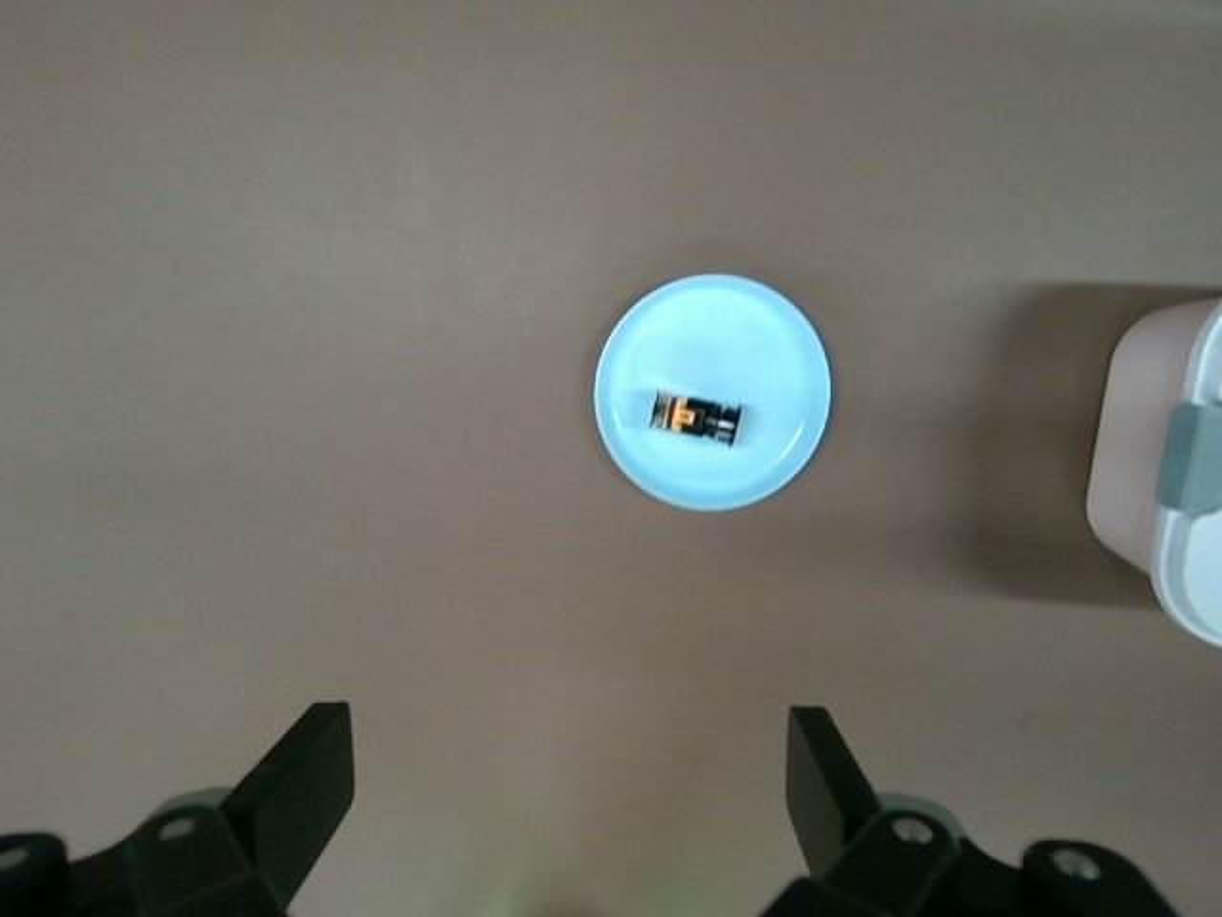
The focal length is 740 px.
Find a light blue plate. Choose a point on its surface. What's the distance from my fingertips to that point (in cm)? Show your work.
Where the fingertips would meet: pixel (570, 746), depth ≈ 16.4 cm
Light blue plate: pixel (718, 339), depth ≈ 59.2 cm
Ahead = object depth - fingertip depth = 59.2 - 16.4 = 42.8 cm
Right of the fingertips ≈ 9.2 cm
Down from the fingertips ≈ -16.4 cm
Straight-line distance = √(ahead² + right² + down²) = √(42.8² + 9.2² + (-16.4)²) = 46.7 cm
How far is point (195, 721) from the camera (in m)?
0.707
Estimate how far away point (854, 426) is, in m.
0.603
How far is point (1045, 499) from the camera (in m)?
0.599
